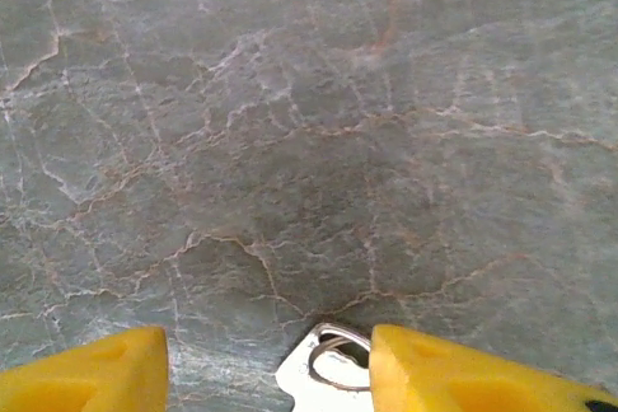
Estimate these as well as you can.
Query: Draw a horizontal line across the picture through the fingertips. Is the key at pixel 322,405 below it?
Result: Yes.
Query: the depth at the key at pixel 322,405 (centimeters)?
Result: About 11.8 centimeters from the camera.
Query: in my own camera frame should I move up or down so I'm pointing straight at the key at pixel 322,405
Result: Camera frame says down.
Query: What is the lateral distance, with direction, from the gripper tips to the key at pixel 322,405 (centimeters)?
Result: Should be 1.3 centimeters right.
